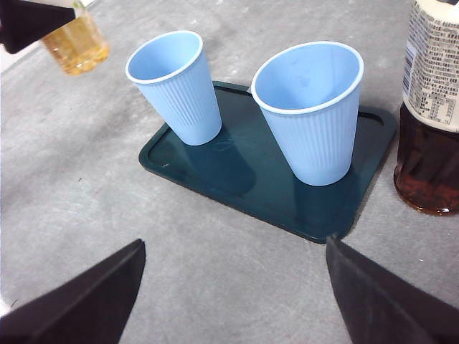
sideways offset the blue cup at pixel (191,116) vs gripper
Left 4.7 cm
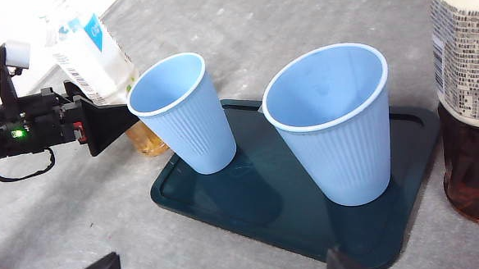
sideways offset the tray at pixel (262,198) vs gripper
Right 3.7 cm
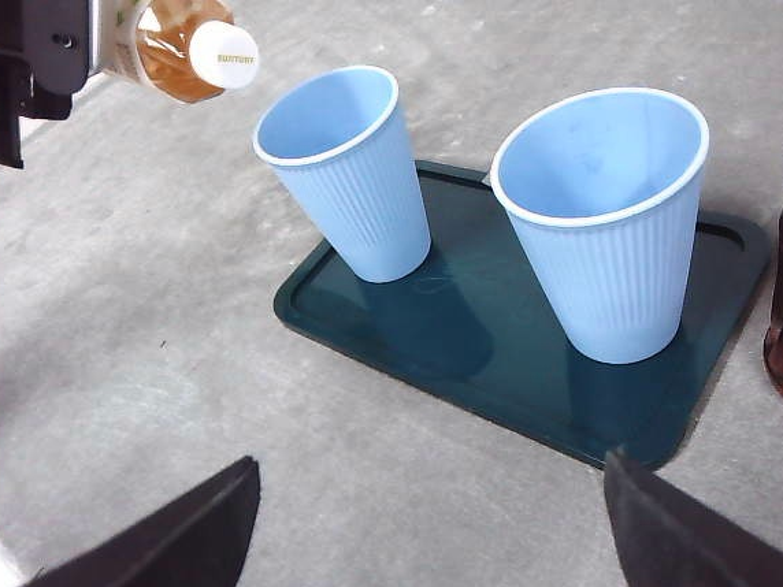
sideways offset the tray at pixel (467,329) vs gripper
Right 2.0 cm
